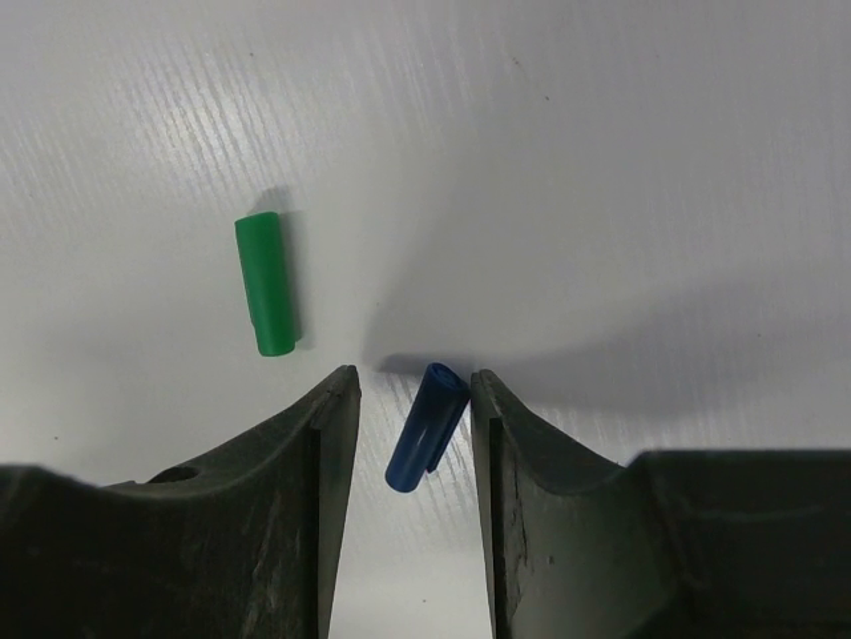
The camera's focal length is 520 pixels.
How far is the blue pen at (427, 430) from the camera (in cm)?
15.5
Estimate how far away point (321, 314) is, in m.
0.156
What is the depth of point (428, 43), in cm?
12.7
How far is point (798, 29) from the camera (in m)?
0.110
